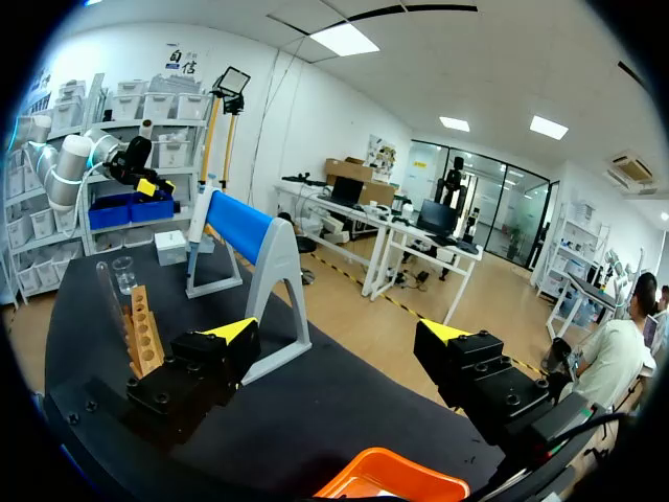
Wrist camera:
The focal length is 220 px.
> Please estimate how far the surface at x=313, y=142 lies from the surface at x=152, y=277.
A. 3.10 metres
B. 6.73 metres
A.
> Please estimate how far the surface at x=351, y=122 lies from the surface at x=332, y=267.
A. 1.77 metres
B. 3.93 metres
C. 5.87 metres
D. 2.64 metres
D.
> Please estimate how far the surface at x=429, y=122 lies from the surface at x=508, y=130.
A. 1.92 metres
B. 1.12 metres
A.
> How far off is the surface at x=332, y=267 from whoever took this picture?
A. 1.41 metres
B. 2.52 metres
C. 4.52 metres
B.
